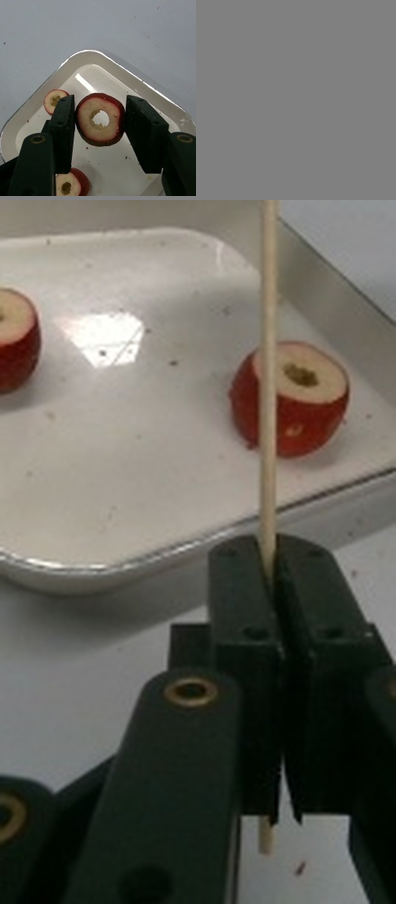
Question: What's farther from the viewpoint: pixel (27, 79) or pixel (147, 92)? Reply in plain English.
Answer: Looks like pixel (27, 79).

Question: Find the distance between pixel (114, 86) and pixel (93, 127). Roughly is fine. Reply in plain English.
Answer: I'd say 0.11 metres.

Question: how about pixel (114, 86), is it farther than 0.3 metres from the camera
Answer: No.

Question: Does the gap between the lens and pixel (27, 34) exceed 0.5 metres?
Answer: No.

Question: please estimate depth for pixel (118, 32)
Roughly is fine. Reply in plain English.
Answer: 0.21 metres or so.

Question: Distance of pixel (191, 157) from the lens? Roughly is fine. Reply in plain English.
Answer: Estimated at 0.06 metres.

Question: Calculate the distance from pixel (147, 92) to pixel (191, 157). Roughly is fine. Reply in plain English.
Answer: Roughly 0.11 metres in a straight line.

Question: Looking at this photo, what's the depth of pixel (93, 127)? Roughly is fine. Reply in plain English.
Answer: 0.08 metres or so.

